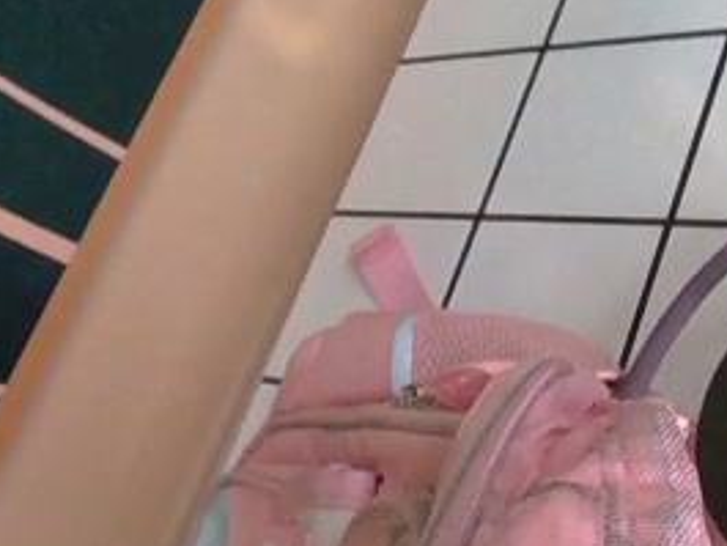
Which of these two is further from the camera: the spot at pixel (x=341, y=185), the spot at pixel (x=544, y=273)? the spot at pixel (x=341, y=185)
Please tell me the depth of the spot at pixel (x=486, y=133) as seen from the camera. 22 inches
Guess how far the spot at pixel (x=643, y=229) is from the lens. 18 inches
